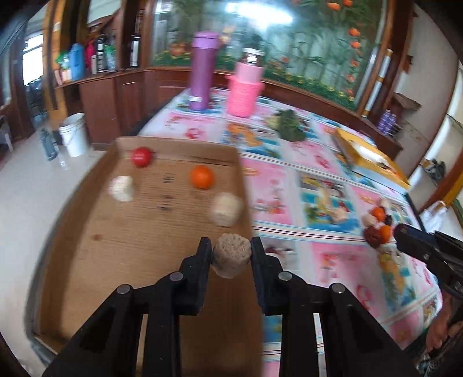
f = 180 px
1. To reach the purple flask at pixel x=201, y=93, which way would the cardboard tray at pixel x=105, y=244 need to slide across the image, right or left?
right
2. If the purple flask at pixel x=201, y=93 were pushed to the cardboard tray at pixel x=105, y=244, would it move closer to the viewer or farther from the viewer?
closer
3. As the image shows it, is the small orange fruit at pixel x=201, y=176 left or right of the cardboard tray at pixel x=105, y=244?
right
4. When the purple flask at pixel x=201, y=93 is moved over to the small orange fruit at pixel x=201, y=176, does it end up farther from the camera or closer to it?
closer
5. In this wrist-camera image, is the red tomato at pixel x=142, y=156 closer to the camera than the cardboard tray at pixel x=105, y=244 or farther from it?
farther
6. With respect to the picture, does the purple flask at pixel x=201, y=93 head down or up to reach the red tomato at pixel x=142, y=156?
down
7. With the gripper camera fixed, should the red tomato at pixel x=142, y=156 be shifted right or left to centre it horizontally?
right
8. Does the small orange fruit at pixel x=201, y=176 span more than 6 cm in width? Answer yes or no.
no
